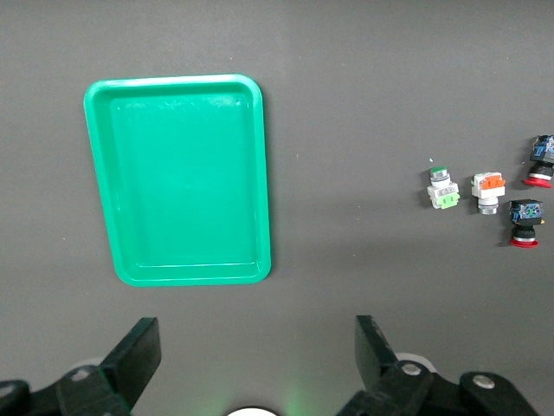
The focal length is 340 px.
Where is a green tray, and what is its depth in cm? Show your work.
Location: (177, 178)
Opposite edges: (172, 77), (183, 285)
Apparent size = sqrt((183 - 172)^2 + (285 - 77)^2) = 208 px
True size ≈ 33.3 cm
Depth = focal length * true size / apparent size = 340 * 33.3 / 208 = 54.4 cm
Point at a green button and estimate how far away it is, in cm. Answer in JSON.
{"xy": [441, 187], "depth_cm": 51.8}
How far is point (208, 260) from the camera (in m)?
0.588
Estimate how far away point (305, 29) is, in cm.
48.6
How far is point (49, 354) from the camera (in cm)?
64.6
